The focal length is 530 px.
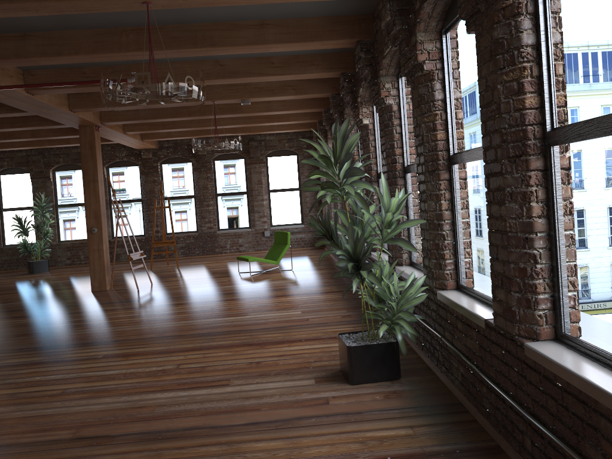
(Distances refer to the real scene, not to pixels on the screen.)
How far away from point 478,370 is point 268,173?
1206cm

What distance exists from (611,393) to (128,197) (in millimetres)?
14257

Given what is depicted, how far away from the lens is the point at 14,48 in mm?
5464

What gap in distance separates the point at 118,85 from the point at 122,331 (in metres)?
3.66

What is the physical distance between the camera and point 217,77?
277 inches

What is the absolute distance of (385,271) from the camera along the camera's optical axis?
177 inches

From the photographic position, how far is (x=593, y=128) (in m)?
2.23

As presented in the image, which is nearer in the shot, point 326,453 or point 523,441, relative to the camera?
point 523,441

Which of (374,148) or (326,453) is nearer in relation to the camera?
(326,453)

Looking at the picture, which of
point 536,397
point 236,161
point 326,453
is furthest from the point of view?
point 236,161

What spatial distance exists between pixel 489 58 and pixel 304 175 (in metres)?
12.1

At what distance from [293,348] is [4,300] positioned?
22.4 feet

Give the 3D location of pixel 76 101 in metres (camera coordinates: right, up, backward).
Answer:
(-3.62, 1.64, -8.37)

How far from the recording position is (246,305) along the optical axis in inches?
299

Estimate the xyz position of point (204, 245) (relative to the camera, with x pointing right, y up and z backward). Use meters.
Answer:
(-2.82, -1.14, -14.76)

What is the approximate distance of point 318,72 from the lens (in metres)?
7.09

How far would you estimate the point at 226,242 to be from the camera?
14.8 meters

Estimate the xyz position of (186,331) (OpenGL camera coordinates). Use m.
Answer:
(-1.42, -1.50, -6.27)

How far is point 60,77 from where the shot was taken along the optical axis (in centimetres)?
692

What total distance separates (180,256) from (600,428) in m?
13.5

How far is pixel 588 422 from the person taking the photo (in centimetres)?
215

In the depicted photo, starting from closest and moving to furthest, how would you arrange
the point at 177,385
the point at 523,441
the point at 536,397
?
the point at 536,397
the point at 523,441
the point at 177,385

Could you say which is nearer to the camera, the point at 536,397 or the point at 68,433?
the point at 536,397
